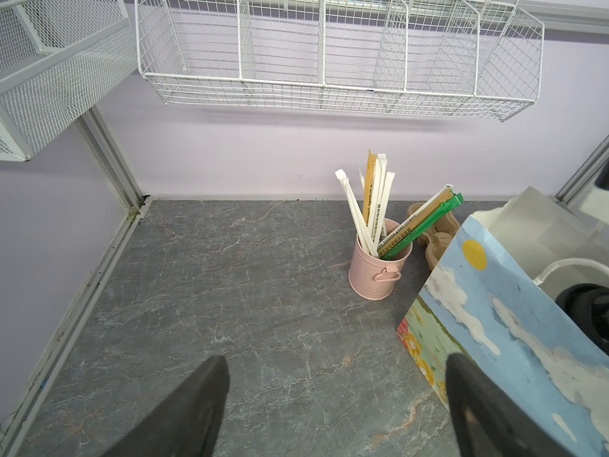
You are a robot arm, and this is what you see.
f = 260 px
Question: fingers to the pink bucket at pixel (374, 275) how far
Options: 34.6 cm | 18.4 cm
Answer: 34.6 cm

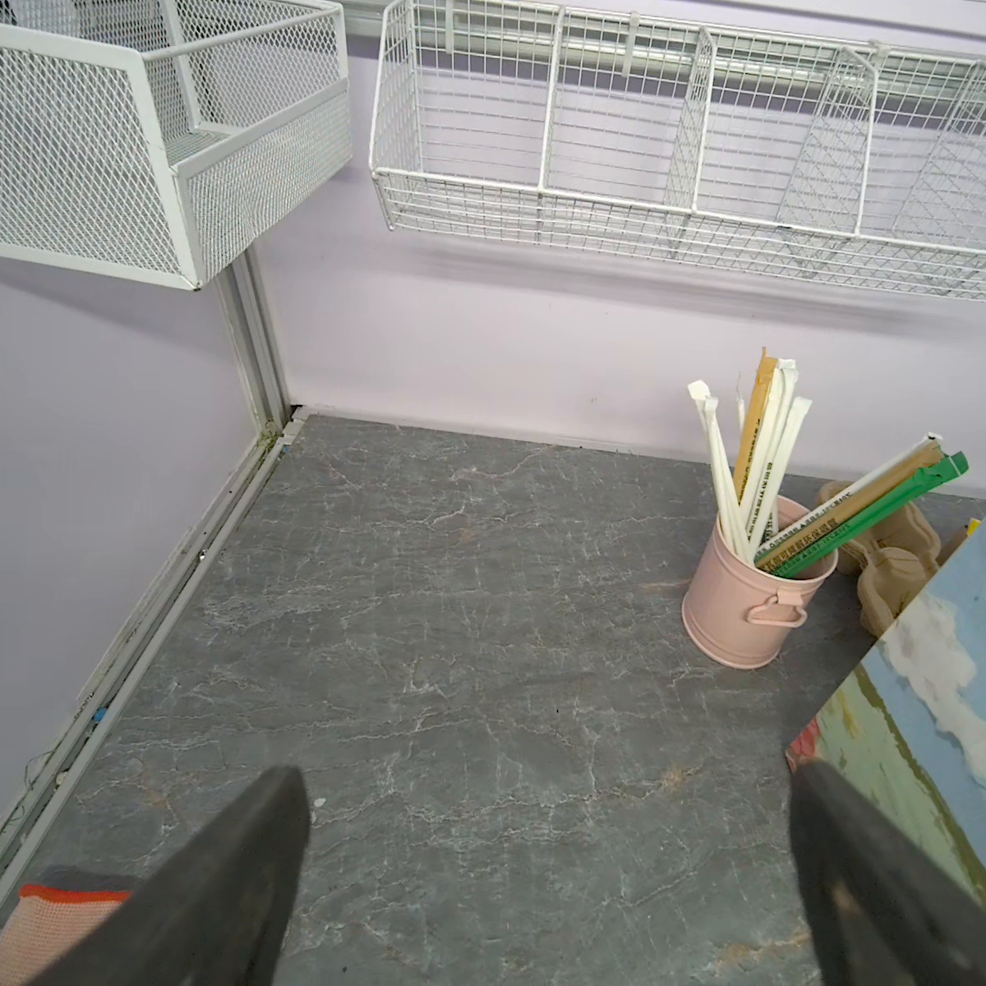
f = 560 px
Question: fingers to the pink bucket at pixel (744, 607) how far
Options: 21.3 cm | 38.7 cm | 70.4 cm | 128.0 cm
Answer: 38.7 cm

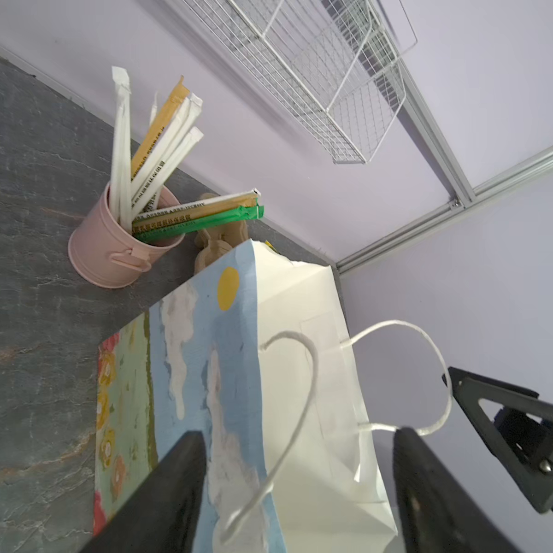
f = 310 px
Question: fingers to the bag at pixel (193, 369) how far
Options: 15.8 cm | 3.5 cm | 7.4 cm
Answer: 15.8 cm

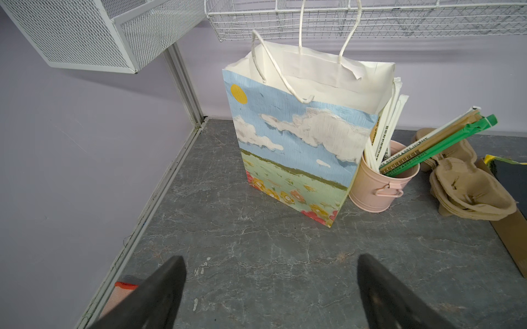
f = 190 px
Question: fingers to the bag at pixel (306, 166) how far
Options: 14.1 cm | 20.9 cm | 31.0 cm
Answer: 20.9 cm

